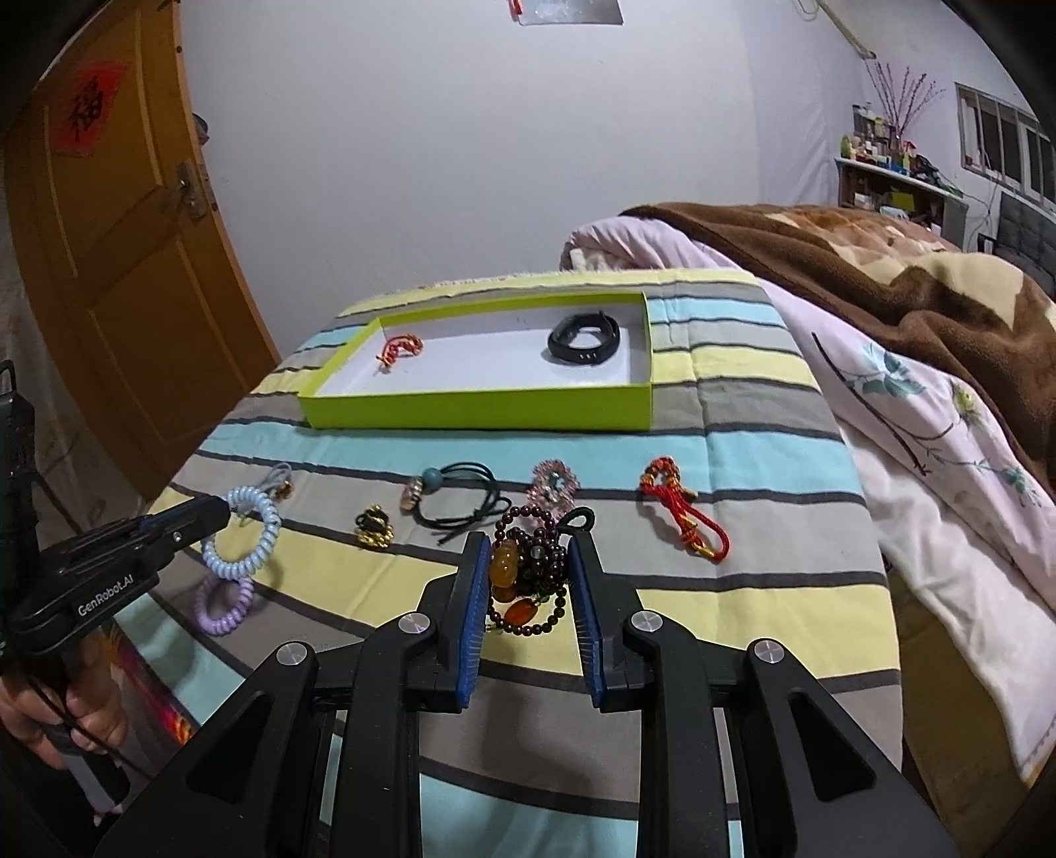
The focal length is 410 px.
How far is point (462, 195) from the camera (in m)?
1.163
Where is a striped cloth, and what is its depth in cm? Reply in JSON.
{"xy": [529, 773], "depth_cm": 11.5}
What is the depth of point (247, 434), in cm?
34.0
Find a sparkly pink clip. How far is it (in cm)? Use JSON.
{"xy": [555, 484], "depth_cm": 22.0}
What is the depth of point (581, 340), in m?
0.342
